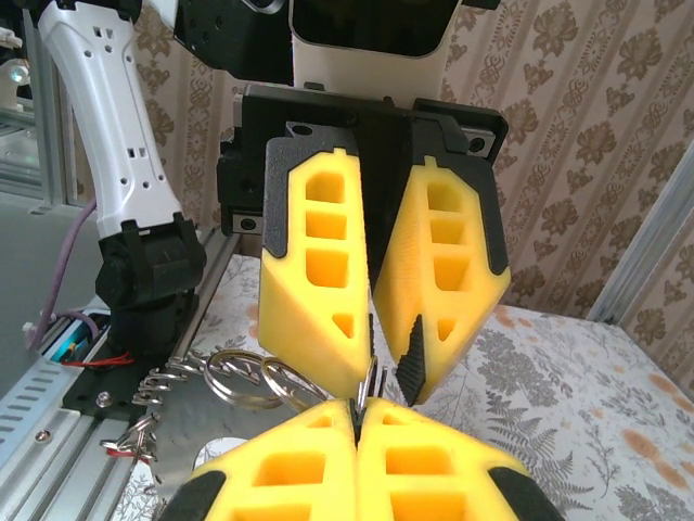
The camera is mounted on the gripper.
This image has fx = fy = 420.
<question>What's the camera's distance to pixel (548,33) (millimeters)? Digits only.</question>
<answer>615</answer>
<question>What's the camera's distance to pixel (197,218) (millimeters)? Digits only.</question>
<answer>732</answer>
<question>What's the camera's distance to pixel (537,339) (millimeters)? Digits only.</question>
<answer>666</answer>
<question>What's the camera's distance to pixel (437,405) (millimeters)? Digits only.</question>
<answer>486</answer>
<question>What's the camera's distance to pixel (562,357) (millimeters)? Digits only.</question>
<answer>635</answer>
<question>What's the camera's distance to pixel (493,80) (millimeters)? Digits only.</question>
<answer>644</answer>
